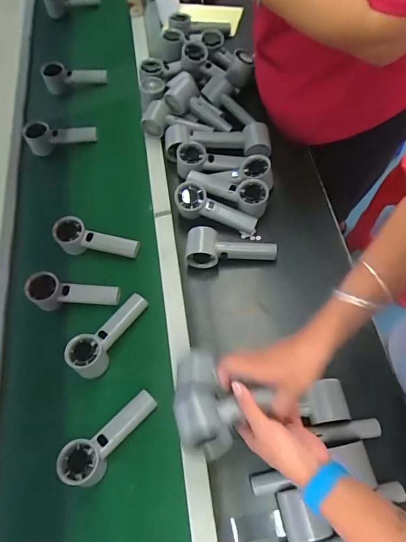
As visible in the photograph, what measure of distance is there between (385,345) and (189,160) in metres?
0.480

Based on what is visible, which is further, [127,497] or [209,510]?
[127,497]

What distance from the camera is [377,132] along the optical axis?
2.407 feet

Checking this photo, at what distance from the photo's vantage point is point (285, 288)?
67.1 cm

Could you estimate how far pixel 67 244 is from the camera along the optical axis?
0.701 metres

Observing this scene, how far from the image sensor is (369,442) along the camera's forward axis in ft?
1.722

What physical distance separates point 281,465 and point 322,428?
6.44 inches

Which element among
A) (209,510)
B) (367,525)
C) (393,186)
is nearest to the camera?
(367,525)

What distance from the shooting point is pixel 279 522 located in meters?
0.512

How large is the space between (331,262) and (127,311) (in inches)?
14.71

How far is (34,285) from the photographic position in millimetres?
669

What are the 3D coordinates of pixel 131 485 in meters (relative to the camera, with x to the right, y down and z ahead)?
(-0.108, 0.322, 0.569)

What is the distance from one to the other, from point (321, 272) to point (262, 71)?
0.397 meters

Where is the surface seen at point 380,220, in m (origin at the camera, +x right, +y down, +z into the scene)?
(0.562, -0.160, 1.197)

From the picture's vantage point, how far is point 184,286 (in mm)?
695

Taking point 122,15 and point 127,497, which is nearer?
point 127,497

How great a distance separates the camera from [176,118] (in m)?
0.801

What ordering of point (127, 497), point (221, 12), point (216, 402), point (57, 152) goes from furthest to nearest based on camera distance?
point (221, 12), point (57, 152), point (127, 497), point (216, 402)

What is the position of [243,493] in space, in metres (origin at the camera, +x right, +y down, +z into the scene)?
(0.058, 0.313, 0.533)

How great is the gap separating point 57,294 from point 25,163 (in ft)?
1.209

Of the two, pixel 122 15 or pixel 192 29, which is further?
pixel 122 15

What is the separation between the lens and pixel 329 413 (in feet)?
1.724

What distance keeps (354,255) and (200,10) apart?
2.942ft
